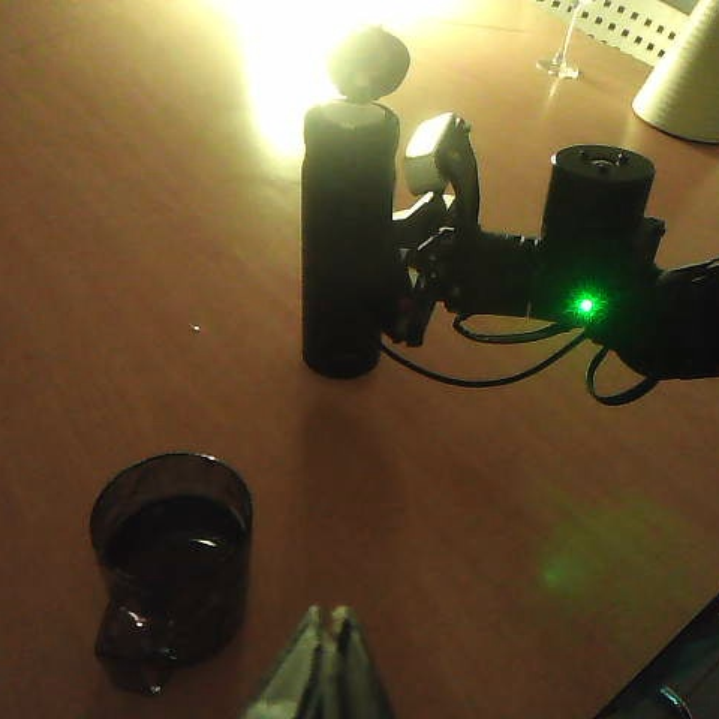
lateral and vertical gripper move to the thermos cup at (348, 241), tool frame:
25 millimeters to the left; 74 millimeters down
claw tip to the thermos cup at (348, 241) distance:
389 millimeters
